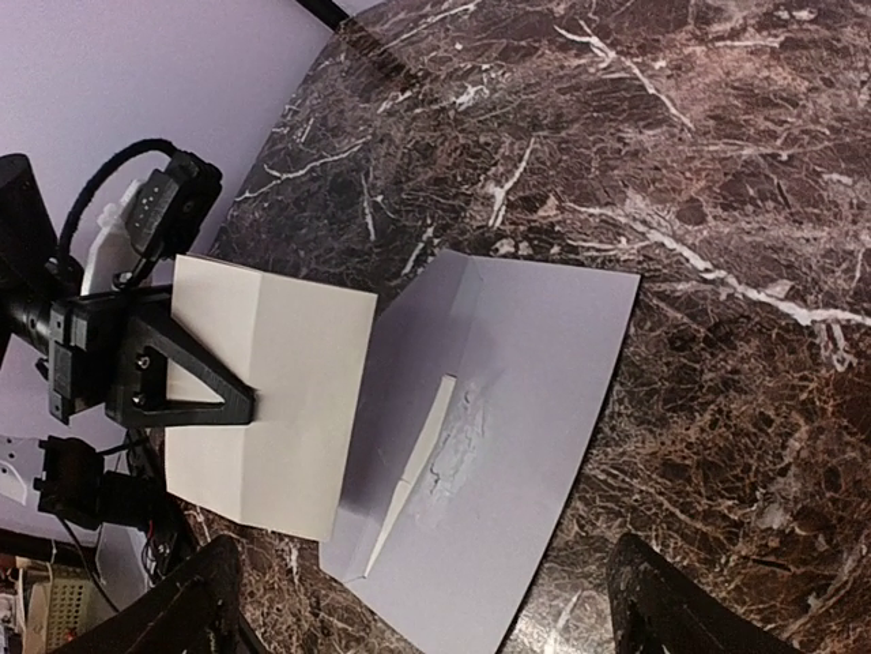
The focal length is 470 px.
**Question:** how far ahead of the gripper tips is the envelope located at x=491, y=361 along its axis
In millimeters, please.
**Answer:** 154 mm.

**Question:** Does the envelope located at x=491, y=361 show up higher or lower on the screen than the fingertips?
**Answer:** Higher.

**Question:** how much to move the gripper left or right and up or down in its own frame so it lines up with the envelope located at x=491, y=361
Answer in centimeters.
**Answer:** Right: 4 cm and down: 4 cm.

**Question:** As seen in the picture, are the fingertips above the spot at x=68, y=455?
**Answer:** No.

